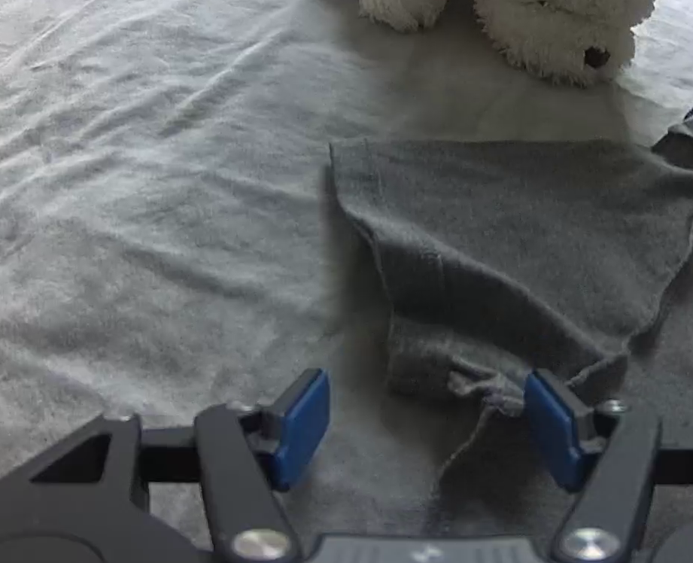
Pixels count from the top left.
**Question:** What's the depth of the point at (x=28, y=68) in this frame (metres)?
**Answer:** approx. 0.308 m

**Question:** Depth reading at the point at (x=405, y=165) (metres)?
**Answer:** approx. 0.261 m

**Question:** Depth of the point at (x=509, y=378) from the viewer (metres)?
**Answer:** approx. 0.172 m

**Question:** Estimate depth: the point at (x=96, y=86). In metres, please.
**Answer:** approx. 0.292 m

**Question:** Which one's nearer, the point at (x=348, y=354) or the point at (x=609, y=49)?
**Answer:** the point at (x=348, y=354)

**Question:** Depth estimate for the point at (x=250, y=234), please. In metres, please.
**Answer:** approx. 0.229 m

